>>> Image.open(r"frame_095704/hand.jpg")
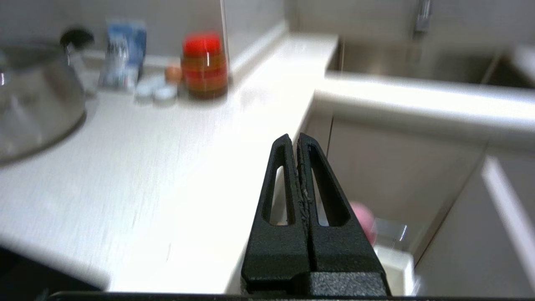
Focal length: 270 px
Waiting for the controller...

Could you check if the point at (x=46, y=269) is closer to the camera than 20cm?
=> Nope
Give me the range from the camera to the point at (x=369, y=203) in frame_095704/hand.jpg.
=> The point at (x=369, y=203) in frame_095704/hand.jpg sits about 75.0cm away.
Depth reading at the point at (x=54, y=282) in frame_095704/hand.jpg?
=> 25.1cm, roughly.
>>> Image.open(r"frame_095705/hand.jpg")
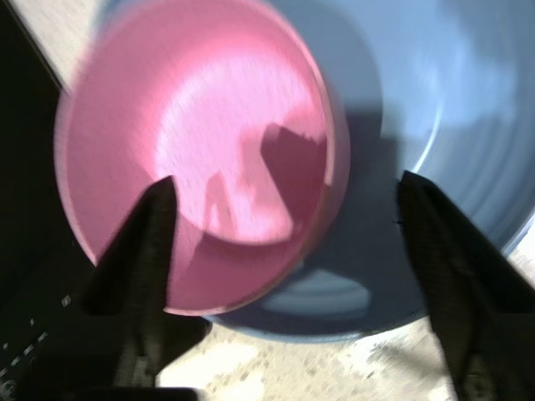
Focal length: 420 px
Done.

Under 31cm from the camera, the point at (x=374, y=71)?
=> Yep
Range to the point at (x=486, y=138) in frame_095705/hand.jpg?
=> Its depth is about 16.6cm.
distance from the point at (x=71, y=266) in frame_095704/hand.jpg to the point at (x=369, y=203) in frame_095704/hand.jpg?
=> 67.8cm or so.
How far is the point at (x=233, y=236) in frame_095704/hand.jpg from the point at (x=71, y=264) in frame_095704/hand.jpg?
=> I'd say 16.8cm.
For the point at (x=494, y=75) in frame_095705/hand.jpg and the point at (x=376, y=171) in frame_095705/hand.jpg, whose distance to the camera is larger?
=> The point at (x=376, y=171) in frame_095705/hand.jpg sits farther back.
